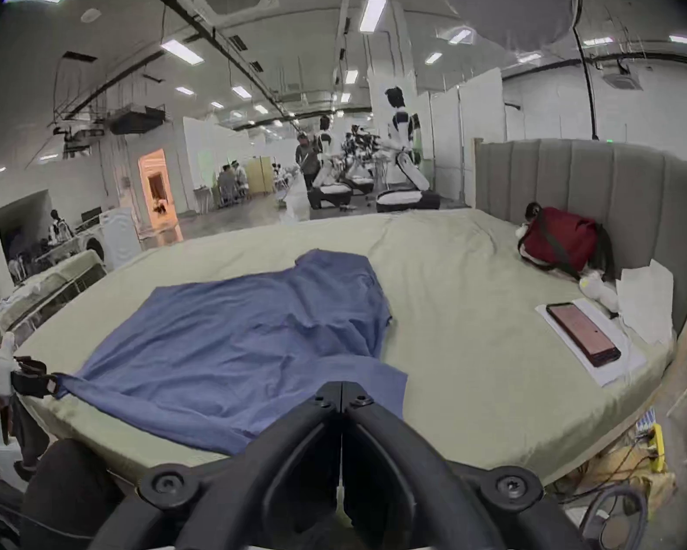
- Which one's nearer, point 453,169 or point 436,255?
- point 436,255
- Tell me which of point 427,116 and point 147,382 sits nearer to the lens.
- point 147,382
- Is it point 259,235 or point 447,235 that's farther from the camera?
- point 259,235
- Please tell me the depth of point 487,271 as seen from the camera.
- 52.6 cm
